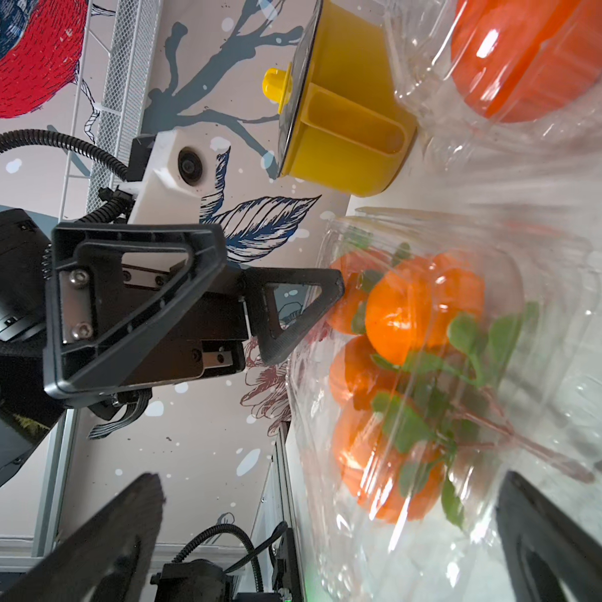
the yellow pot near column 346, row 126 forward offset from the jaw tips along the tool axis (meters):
0.256
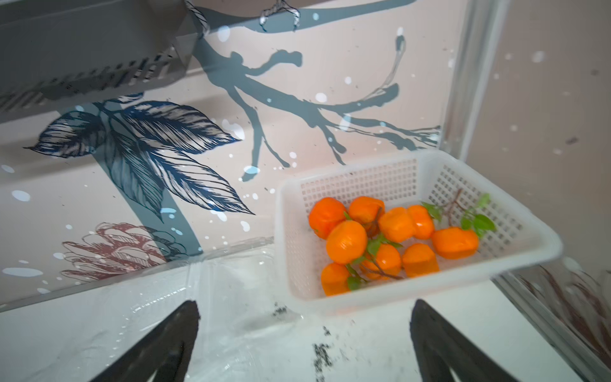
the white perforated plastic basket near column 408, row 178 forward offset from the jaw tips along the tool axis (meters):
0.366
